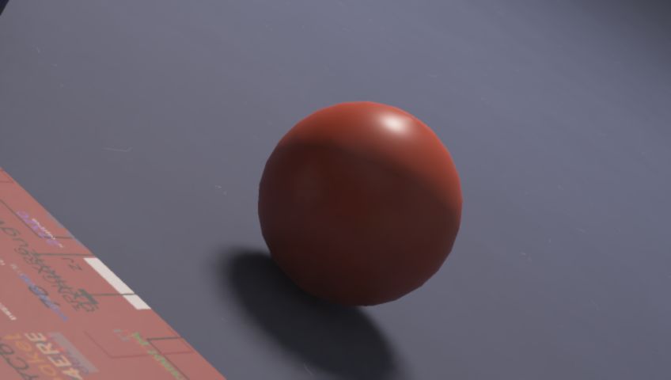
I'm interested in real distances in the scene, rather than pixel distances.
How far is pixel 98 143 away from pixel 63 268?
169 mm

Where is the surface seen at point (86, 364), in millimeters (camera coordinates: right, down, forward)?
(-43, 30, 291)

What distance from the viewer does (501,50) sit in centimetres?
105.6

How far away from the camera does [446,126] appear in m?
0.770

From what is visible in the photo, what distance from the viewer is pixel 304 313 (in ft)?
1.506

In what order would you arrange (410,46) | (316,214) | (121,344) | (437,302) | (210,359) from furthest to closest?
(410,46) → (437,302) → (316,214) → (210,359) → (121,344)

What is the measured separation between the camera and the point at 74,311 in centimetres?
30.7

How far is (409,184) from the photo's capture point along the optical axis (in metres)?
0.447

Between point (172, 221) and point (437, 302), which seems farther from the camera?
point (437, 302)

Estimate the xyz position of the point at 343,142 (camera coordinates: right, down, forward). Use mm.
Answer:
(2, -12, 449)

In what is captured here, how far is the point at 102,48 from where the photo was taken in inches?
22.57

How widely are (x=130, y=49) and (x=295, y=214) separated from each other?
164mm

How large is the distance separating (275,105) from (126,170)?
0.160 m

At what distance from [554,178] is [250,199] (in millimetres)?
310

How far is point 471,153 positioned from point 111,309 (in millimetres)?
447

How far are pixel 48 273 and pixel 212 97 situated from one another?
28.4 cm

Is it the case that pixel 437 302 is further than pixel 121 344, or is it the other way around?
pixel 437 302

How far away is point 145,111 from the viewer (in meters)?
0.539

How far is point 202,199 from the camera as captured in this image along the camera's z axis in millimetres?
494

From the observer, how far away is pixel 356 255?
0.447 meters

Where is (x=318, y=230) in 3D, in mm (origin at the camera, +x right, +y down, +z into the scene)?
(-4, 11, 447)

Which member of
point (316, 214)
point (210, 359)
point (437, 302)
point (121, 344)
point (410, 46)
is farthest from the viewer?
point (410, 46)
